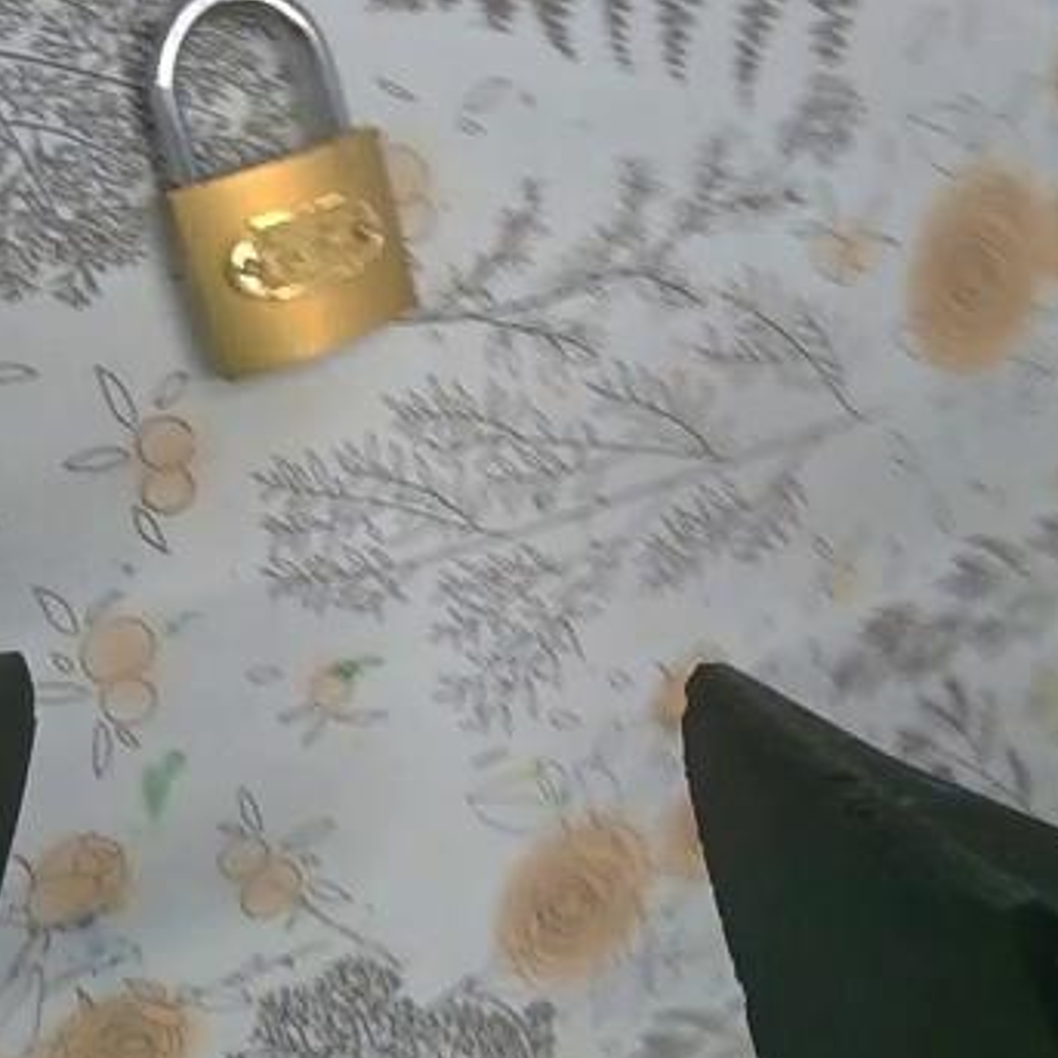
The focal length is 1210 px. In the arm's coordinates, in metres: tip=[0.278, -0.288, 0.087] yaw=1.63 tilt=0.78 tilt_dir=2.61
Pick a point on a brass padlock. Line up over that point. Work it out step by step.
Brass padlock: pixel (297, 263)
Going straight down, the gripper lands at: (166, 561)
Gap right in the image: about 0.018 m
Gap up in the image: about 0.050 m
Image right, in the arm's axes = (cos(yaw), sin(yaw)) = (cos(1.63), sin(1.63)) = (-0.059, 0.998)
Image up, in the arm's axes = (-sin(yaw), cos(yaw)) = (-0.998, -0.059)
Move = gap right * image right + gap up * image up = 0.018 * (-0.059, 0.998) + 0.050 * (-0.998, -0.059) = (-0.051, 0.015) m
Target = tip + move = (0.278, -0.288) + (-0.051, 0.015) = (0.227, -0.273) m
Length of the move = sqrt((-0.051)^2 + 0.015^2) = 0.053 m
Lined up to begin with (within 0.02 m)? 0.053 >= 0.02, so no
